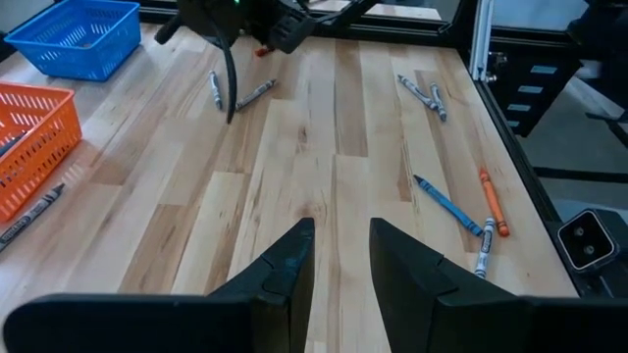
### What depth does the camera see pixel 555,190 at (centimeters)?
158.0 centimeters

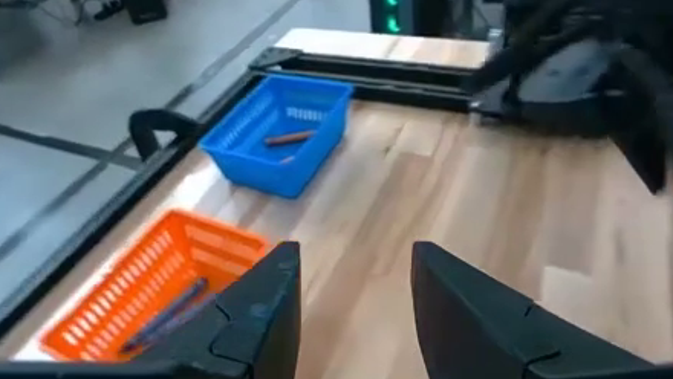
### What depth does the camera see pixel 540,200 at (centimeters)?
47.2 centimeters

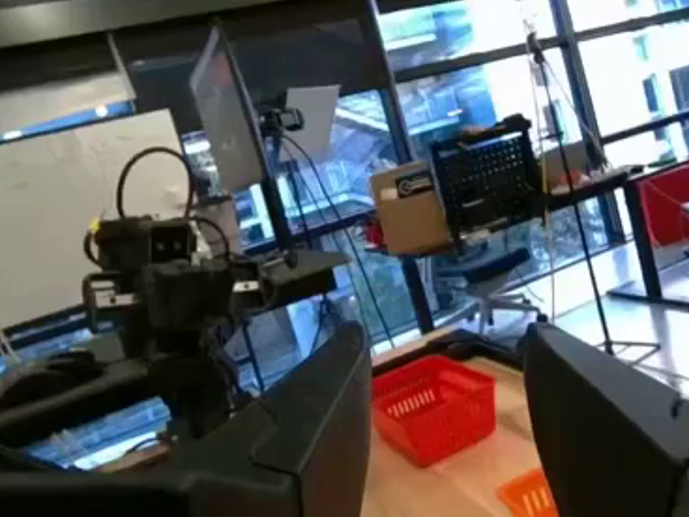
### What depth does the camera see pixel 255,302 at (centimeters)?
69.1 centimeters

